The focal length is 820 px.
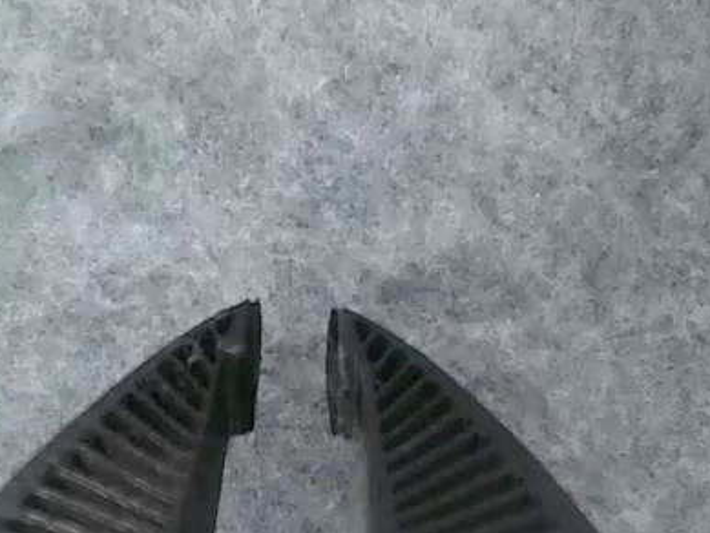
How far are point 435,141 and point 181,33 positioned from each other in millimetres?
58

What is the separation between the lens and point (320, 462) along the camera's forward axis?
0.171 metres

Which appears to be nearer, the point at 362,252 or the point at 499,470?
the point at 499,470

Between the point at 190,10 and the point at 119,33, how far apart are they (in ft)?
0.051

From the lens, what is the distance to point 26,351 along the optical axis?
6.57 inches

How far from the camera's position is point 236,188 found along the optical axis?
17.1cm

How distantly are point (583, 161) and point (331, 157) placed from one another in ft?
0.182

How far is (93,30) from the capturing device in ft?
0.549

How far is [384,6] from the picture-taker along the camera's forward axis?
174 millimetres

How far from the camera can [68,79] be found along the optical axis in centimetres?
16.6

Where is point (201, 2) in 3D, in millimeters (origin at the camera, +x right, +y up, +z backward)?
(-32, 56, -170)

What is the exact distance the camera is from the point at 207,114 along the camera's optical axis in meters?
0.171

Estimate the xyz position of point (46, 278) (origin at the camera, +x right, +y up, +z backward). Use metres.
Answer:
(-0.062, -0.002, -0.168)

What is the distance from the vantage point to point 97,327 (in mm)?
169

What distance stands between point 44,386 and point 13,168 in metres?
0.044

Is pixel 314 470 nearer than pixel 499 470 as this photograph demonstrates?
No

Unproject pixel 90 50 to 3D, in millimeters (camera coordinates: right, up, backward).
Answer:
(-55, 45, -168)

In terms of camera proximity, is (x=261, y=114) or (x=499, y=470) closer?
(x=499, y=470)

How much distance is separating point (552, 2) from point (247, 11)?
2.65 inches

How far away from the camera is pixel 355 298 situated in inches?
6.83

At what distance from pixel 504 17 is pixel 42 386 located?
4.88 inches
